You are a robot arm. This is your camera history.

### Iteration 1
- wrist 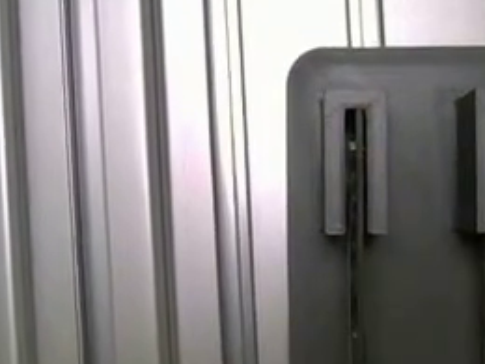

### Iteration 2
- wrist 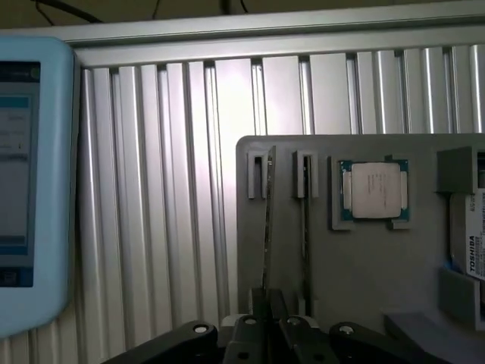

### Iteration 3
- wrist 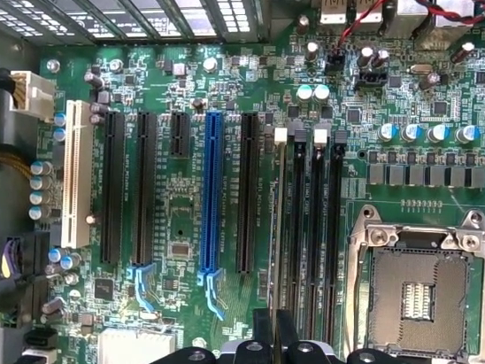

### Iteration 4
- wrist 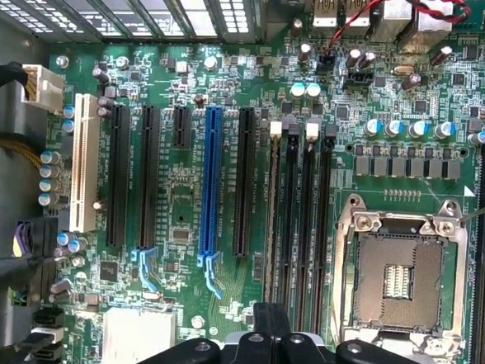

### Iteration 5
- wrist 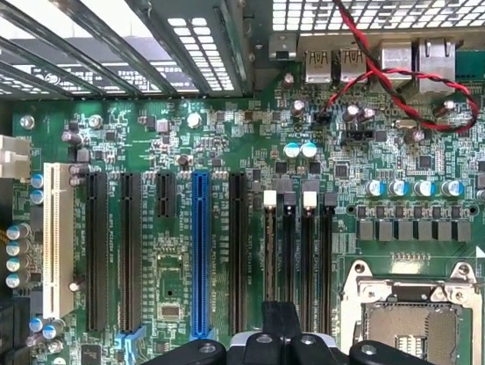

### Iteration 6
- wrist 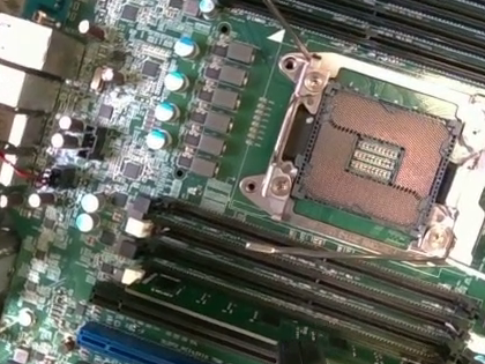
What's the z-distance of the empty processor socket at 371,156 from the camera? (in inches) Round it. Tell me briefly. Close to 8 inches.
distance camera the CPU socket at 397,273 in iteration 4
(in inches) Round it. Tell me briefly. It's roughly 8 inches from the lens.
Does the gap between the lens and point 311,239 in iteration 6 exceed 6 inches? Yes
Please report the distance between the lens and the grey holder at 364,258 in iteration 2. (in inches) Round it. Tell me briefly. The depth is 9 inches.
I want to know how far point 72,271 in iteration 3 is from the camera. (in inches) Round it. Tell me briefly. It's roughly 9 inches from the lens.
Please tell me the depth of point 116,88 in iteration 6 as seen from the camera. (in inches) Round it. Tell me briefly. Around 8 inches.
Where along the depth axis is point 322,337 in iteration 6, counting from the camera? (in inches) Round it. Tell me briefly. Roughly 8 inches.
